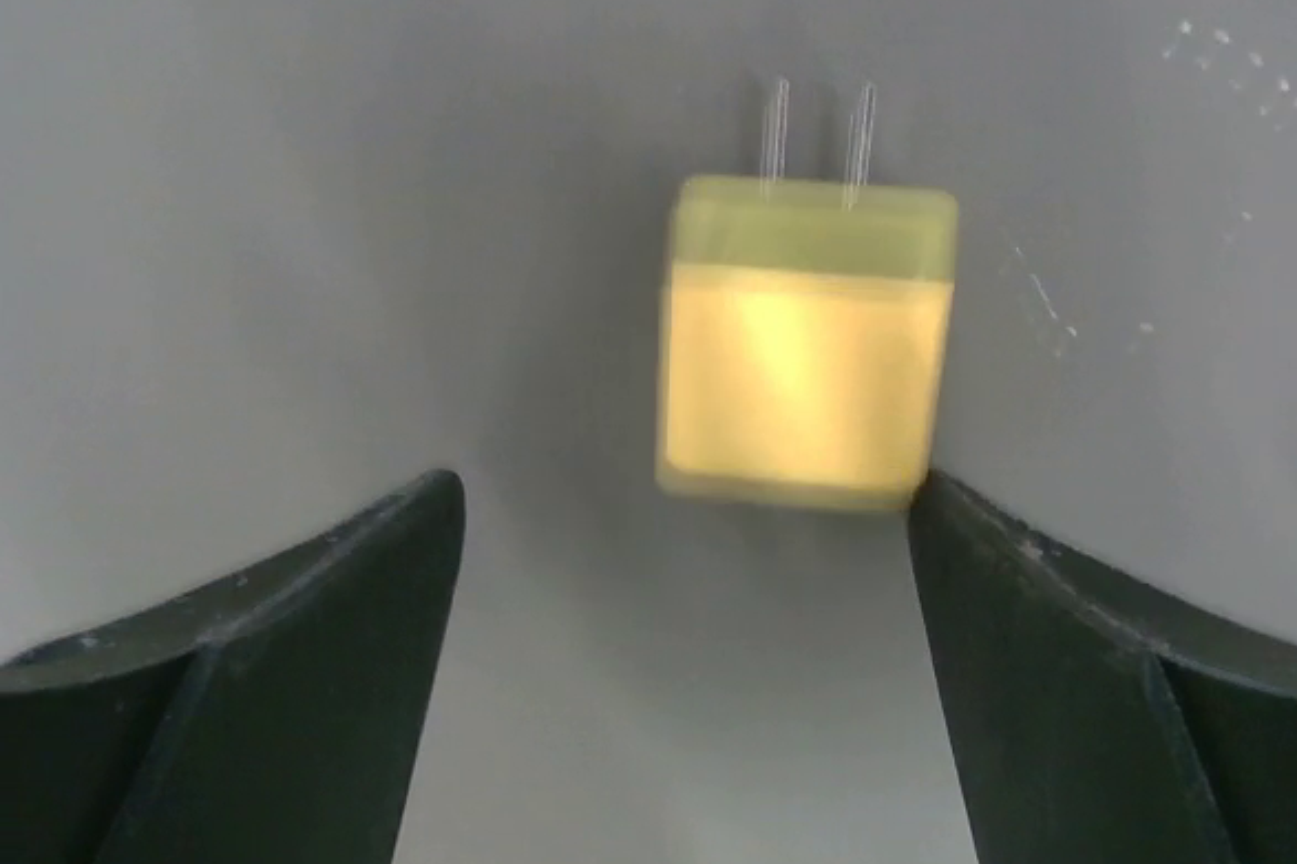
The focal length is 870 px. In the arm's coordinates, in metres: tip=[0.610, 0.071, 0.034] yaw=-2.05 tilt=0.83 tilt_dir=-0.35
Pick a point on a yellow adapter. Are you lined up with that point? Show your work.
Yellow adapter: pixel (807, 352)
Where the gripper would land, going straight down: (685, 487)
Gap right in the picture ≈ 0.021 m
Gap up in the picture ≈ 0.023 m
Picture right, in the arm's axes = (cos(yaw), sin(yaw)) = (cos(-2.05), sin(-2.05)) = (-0.461, -0.887)
Picture up, in the arm's axes = (-sin(yaw), cos(yaw)) = (0.887, -0.461)
Move = gap right * picture right + gap up * picture up = 0.021 * (-0.461, -0.887) + 0.023 * (0.887, -0.461) = (0.011, -0.029) m
Goal = tip + move = (0.610, 0.071) + (0.011, -0.029) = (0.621, 0.042) m
Length of the move = sqrt(0.011^2 + (-0.029)^2) = 0.031 m
Lined up (within 0.02 m)? 0.031 >= 0.02, so no
